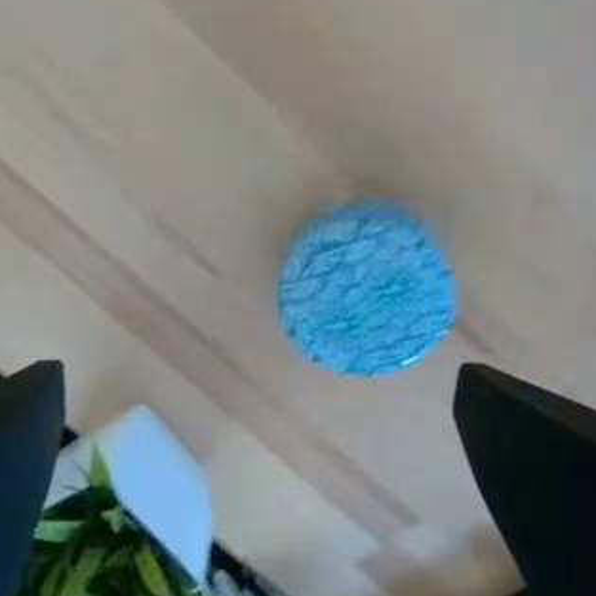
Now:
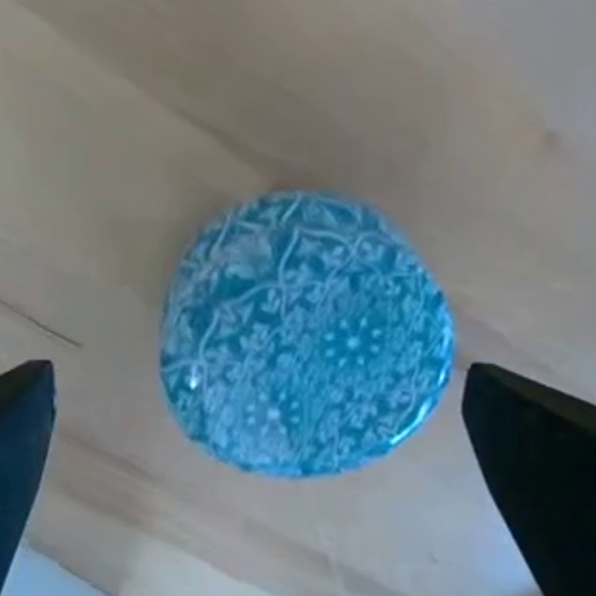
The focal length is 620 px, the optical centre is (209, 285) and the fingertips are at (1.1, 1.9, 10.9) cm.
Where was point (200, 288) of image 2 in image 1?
[308, 244]
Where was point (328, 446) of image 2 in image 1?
[369, 353]
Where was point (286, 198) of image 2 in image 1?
[369, 201]
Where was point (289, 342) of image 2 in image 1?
[357, 281]
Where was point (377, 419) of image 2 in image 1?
[402, 341]
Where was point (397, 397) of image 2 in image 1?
[417, 328]
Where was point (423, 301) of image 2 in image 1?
[437, 273]
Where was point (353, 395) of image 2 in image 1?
[390, 322]
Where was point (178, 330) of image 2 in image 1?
[292, 265]
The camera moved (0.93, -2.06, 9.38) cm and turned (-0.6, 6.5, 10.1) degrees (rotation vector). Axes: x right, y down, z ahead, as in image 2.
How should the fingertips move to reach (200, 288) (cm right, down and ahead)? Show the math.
Match in image 1: (308, 244)
Lens distortion: small
Without the rotation = (308, 244) rotated by (0.6, -6.5, -10.1) degrees = (228, 228)
Parallax in y = 228 − 288 = -60 px
Pixels from centre = 228 − 285 = -57 px
Depth = (focal length × move down − pixels from centre × move ahead) ÷ parallax = (620 × (-2.06) − (-57) × 9.38) ÷ (-60) = (-1277.2 − (-534.66)) ÷ (-60) = -742.54 ÷ (-60) = 12.4 cm
Right of the camera = (x − centre x) × depth ÷ focal length = (200 − 209) × 12.4 ÷ 620 = -0.2 cm
Down from the camera = (y − centre y) × depth ÷ focal length = (288 − 285) × 12.4 ÷ 620 = 0.1 cm
Offset = (right, down, depth) − fingertips = (-0.2, 0.1, 12.4) − (1.1, 1.9, 10.9) = (-1.3, -1.8, 1.5) cm
Between the fingers? no
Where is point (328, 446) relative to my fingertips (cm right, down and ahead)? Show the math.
Match in image 1: (369, 353)
Lens distortion: small
Without the rotation = (369, 353) rotated by (0.6, -6.5, -10.1) degrees = (305, 323)
Parallax in y = 323 − 446 = -123 px
Pixels from centre = 323 − 285 = 38 px
Depth = (focal length × move down − pixels from centre × move ahead) ÷ parallax = (620 × (-2.06) − 38 × 9.38) ÷ (-123) = (-1277.2 − 356.44) ÷ (-123) = -1633.64 ÷ (-123) = 13.3 cm
Right of the camera = (x − centre x) × depth ÷ focal length = (328 − 209) × 13.3 ÷ 620 = 2.6 cm
Down from the camera = (y − centre y) × depth ÷ focal length = (446 − 285) × 13.3 ÷ 620 = 3.5 cm
Offset = (right, down, depth) − fingertips = (2.6, 3.5, 13.3) − (1.1, 1.9, 10.9) = (1.5, 1.6, 2.4) cm
Between the fingers? no
